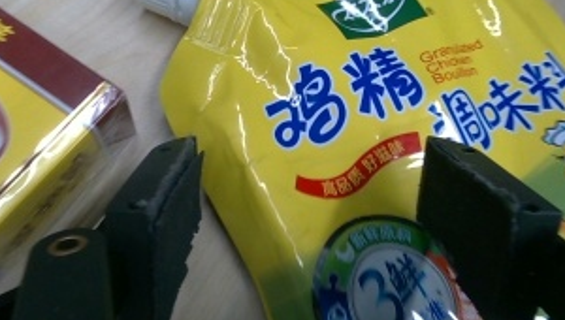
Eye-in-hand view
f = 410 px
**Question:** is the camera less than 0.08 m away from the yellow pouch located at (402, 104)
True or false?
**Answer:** false

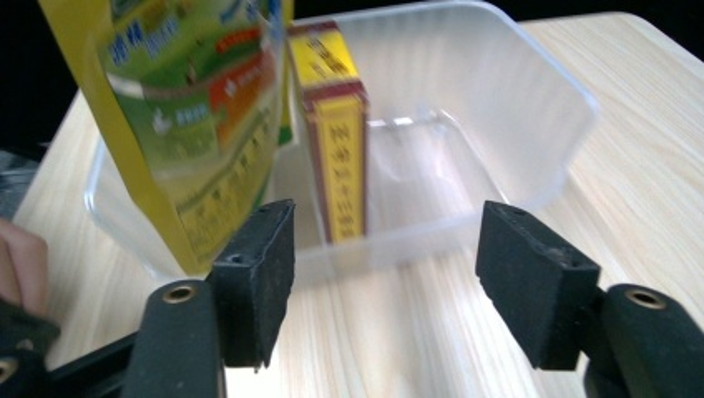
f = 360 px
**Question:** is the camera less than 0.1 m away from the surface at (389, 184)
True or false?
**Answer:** false

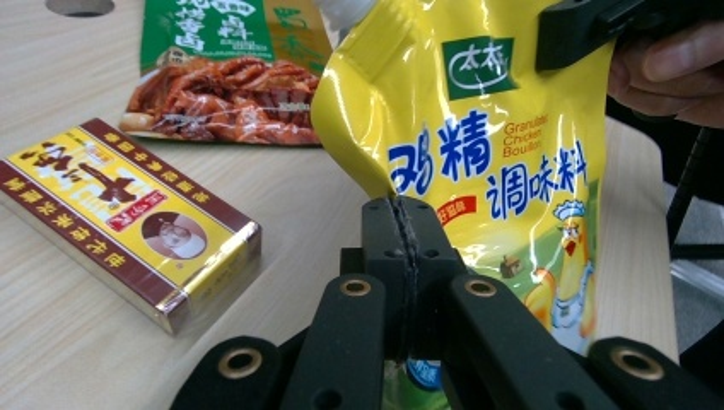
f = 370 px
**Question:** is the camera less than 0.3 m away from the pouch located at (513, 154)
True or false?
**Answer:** true

